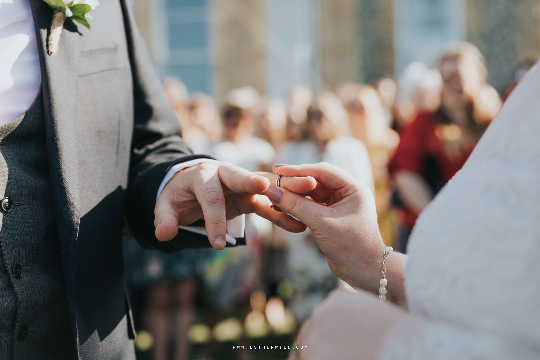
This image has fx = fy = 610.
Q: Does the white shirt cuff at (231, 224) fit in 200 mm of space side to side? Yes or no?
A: yes
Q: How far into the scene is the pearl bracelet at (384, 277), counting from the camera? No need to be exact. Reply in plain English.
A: In camera coordinates, the pearl bracelet at (384, 277) has a depth of 555 mm.
